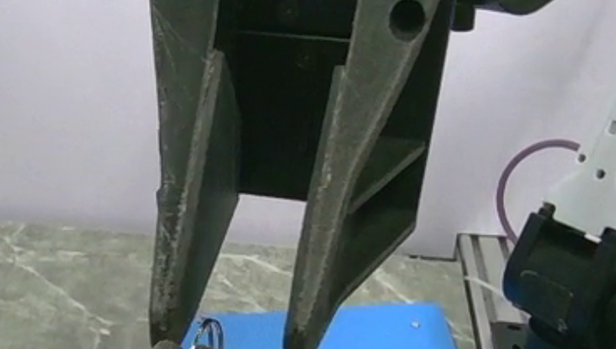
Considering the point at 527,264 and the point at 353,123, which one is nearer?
the point at 353,123

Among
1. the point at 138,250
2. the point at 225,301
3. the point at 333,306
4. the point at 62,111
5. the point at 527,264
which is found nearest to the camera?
the point at 333,306

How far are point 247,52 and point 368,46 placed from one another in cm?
4.2

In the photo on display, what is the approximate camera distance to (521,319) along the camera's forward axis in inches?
26.55

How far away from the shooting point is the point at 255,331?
616mm

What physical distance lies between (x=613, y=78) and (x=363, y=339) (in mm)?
371

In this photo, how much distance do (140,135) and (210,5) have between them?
0.665m

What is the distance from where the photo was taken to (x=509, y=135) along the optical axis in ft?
2.580

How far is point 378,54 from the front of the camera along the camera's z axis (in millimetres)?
166

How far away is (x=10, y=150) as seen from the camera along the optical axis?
83.7 cm

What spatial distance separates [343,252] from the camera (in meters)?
0.169

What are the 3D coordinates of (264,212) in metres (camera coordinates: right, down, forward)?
(-0.051, 0.044, 0.833)

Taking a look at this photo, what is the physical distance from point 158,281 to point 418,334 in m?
0.479

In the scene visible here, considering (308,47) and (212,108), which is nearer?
(212,108)

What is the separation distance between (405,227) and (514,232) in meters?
0.652

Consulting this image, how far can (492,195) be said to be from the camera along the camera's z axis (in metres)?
0.813

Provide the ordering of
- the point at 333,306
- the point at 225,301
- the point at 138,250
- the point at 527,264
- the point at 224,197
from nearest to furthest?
the point at 333,306 < the point at 224,197 < the point at 527,264 < the point at 225,301 < the point at 138,250

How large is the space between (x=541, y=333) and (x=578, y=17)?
13.68 inches

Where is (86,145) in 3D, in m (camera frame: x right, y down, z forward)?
(-0.256, -0.034, 0.826)

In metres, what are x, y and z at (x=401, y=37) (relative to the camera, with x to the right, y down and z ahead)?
(0.020, -0.030, 0.169)

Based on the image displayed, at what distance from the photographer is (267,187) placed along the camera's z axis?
219mm

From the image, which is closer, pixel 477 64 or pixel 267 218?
pixel 477 64

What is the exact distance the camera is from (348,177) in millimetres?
158
